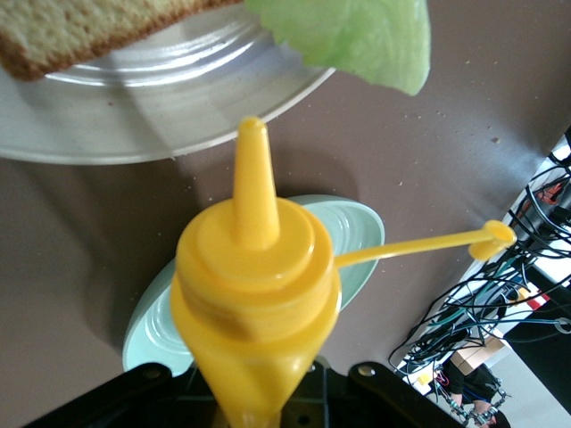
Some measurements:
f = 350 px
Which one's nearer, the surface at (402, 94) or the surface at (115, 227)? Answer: the surface at (115, 227)
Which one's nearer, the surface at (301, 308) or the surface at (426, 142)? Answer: the surface at (301, 308)
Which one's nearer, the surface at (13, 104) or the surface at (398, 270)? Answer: the surface at (13, 104)
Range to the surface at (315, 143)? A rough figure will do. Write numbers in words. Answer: twenty centimetres
